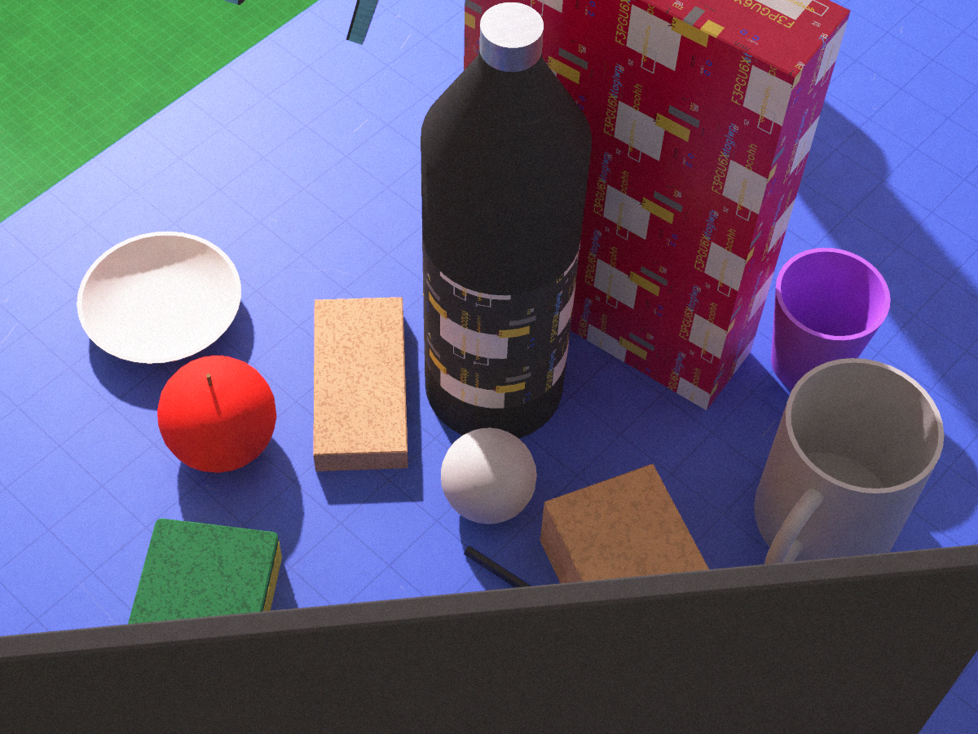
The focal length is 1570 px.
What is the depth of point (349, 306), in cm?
100.3
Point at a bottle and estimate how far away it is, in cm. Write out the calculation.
Pixel: (501, 232)
Edge pixels: (422, 220), (582, 220)
Size in the image = 582 - 422 = 160 px
True size ≈ 8.5 cm
Distance from the camera = focal length * true size / size in the image = 1570 * 8.5 / 160 = 83.4 cm
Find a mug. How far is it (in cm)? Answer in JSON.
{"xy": [852, 446], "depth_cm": 95.7}
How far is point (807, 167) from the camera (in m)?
1.104
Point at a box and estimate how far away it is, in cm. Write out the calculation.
Pixel: (359, 385)
Edge pixels: (314, 385), (405, 382)
Size in the image = sqrt((405 - 314)^2 + (385 - 382)^2) = 91 px
True size ≈ 5.6 cm
Distance from the camera = focal length * true size / size in the image = 1570 * 5.6 / 91 = 96.6 cm
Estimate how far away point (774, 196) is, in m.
0.836
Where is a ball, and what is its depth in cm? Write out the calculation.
Pixel: (488, 475)
Edge pixels: (489, 428), (489, 523)
Size in the image = 523 - 428 = 95 px
True size ≈ 5.5 cm
Distance from the camera = focal length * true size / size in the image = 1570 * 5.5 / 95 = 90.9 cm
